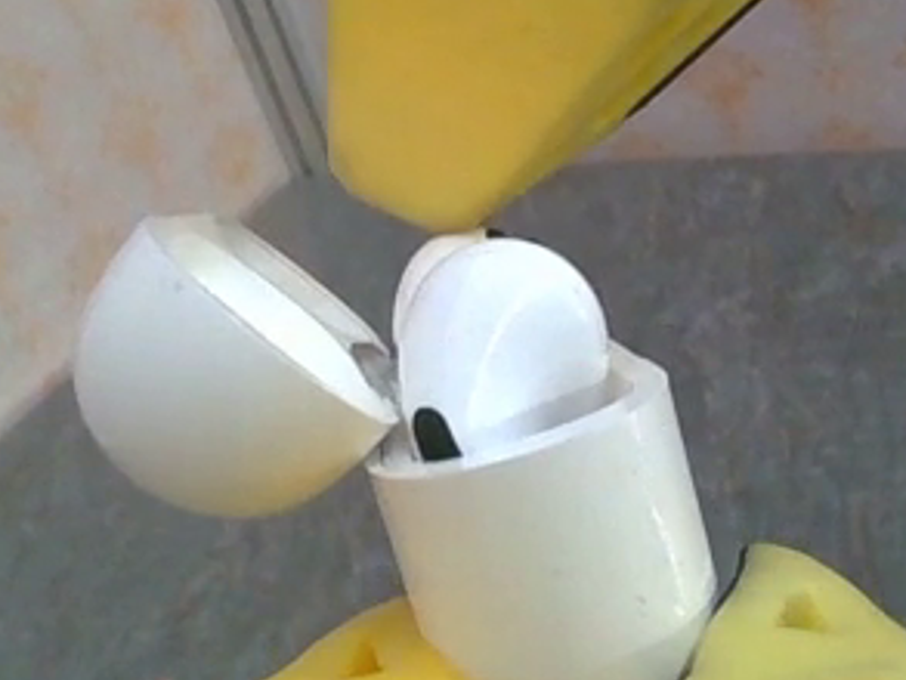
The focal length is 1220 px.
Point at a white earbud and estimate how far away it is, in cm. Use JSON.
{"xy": [499, 335], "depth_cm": 7.9}
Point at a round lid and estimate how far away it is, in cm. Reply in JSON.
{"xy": [217, 366], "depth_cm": 7.1}
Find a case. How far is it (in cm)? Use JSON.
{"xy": [545, 548], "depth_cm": 7.2}
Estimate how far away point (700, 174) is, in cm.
75.0
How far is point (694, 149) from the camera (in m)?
0.83
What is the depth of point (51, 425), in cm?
69.4
